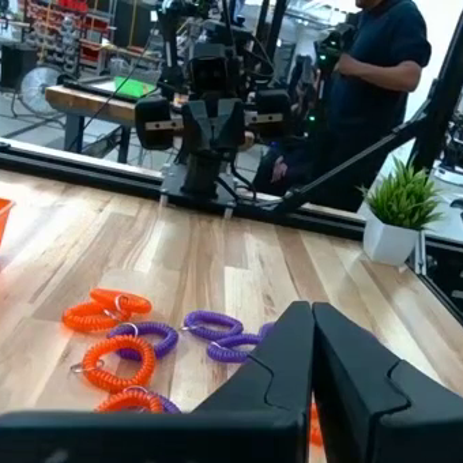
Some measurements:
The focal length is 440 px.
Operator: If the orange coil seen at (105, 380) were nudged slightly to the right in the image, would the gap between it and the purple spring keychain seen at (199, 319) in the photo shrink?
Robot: Yes
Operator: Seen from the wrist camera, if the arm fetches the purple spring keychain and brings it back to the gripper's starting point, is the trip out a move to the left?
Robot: Yes
